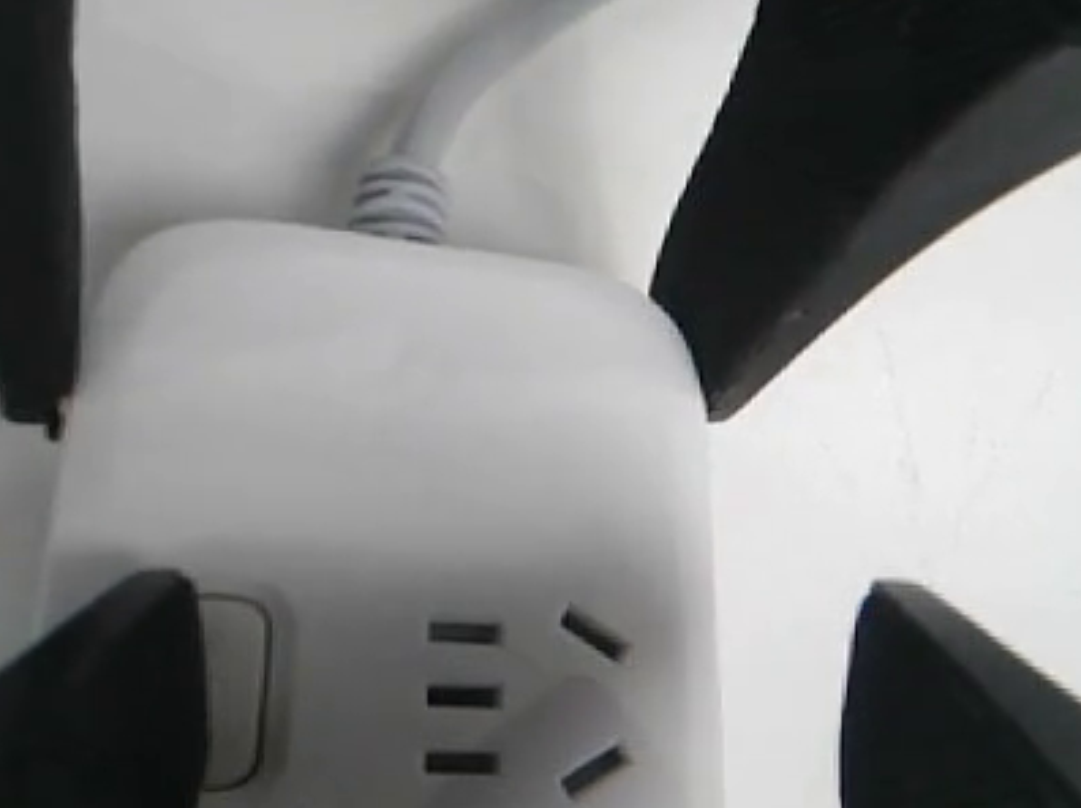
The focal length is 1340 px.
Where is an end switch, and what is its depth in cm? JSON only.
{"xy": [243, 686], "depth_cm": 13.0}
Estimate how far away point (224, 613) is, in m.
0.13
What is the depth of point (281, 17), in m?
0.19
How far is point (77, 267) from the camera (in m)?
0.13
